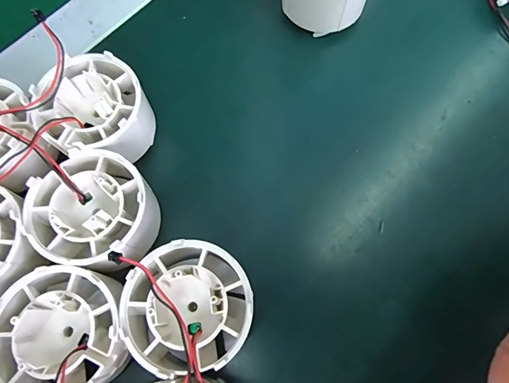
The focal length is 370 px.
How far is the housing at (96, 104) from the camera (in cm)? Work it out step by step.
Endpoints: (30, 114), (154, 114)
Real size ≈ 6.4 cm
Size in pixels = 154 − 30 = 124 px
Distance = focal length × real size / size in pixels = 370 × 6.4 / 124 = 19.1 cm
